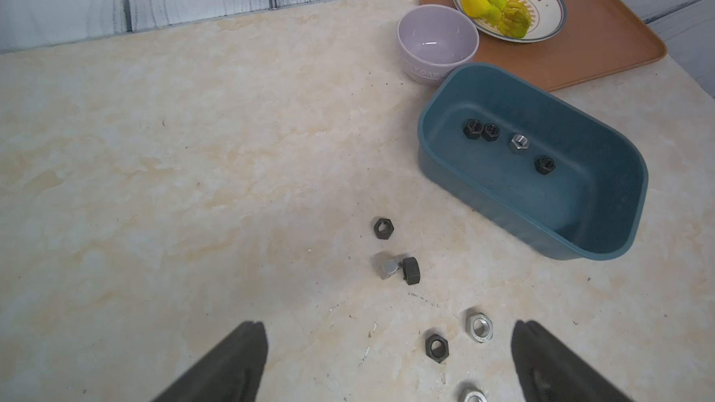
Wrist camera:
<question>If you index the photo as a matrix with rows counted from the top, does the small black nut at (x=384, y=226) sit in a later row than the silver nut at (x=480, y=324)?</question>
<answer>no</answer>
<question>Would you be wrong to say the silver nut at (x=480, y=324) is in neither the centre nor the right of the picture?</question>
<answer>yes</answer>
